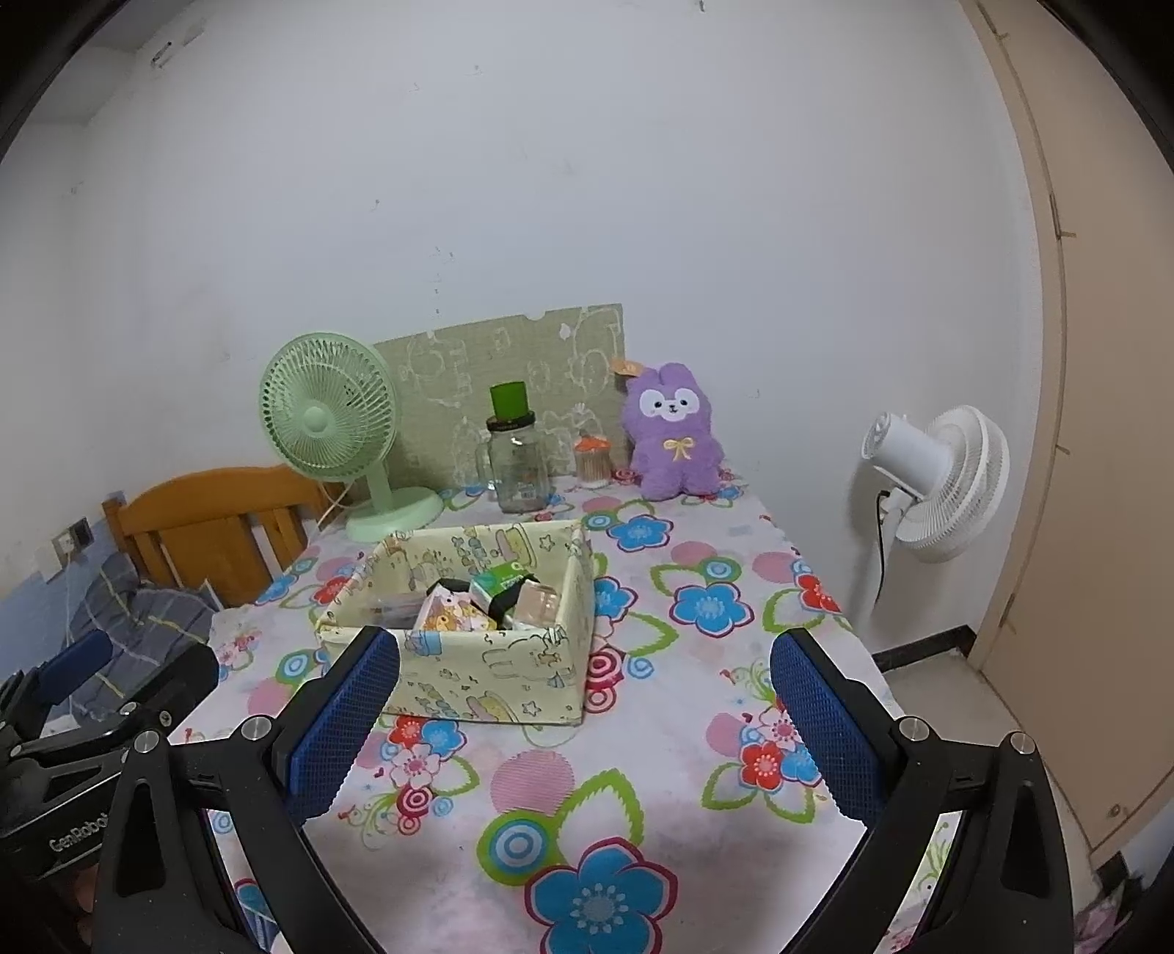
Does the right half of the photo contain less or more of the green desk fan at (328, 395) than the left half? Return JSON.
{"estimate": "less"}

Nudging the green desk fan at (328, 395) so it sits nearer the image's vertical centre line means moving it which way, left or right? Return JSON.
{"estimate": "right"}

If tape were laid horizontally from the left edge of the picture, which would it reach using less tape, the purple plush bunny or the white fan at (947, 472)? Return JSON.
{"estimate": "the purple plush bunny"}

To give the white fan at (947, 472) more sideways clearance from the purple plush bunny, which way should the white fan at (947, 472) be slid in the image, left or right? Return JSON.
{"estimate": "right"}

